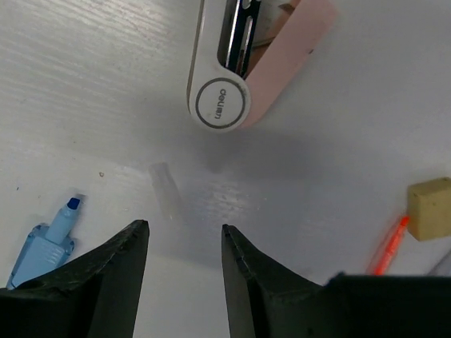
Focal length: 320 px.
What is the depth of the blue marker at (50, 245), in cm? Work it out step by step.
True size ≈ 2.7 cm
Edge pixels: (28, 234), (69, 255)
Apparent size = sqrt((69 - 28)^2 + (255 - 234)^2) = 46 px
Distance from the camera = focal length * true size / apparent size = 320 * 2.7 / 46 = 18.8 cm
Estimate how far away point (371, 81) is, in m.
0.152
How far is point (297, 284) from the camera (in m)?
0.076
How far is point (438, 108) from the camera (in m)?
0.158
